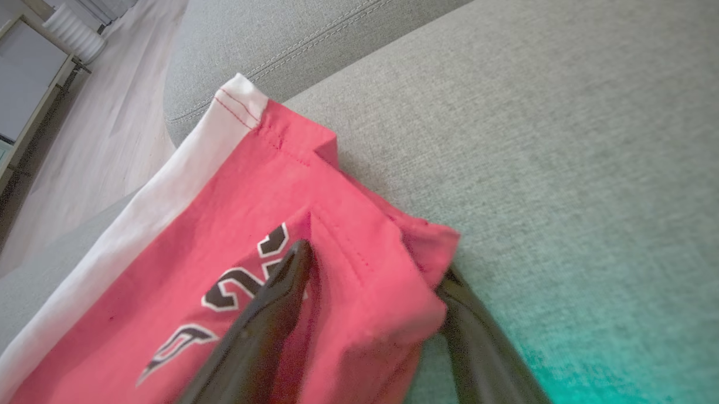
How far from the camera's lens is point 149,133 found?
1.182 metres

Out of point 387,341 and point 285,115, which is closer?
point 387,341

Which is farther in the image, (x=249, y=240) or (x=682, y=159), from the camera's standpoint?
(x=249, y=240)

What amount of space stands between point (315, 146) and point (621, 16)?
0.446 ft

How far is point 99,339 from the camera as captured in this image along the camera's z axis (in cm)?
11.9

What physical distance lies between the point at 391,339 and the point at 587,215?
0.215 ft

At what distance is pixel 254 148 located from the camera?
0.136m

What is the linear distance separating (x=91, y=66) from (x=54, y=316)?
10.401ft

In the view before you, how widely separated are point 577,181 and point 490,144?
0.031m

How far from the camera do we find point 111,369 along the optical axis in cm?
10.9

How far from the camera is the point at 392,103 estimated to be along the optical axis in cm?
14.3

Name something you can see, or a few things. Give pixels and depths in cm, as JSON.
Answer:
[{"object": "shorts", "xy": [220, 224], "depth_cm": 13.0}]

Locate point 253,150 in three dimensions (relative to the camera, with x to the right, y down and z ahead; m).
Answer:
(-0.049, -0.023, 0.136)

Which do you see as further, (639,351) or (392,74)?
(392,74)

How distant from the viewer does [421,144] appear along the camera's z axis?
0.120m

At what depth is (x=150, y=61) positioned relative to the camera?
1.631 metres

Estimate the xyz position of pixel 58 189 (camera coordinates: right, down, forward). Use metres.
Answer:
(-1.479, -0.064, 1.377)

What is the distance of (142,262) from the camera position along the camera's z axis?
0.126 m
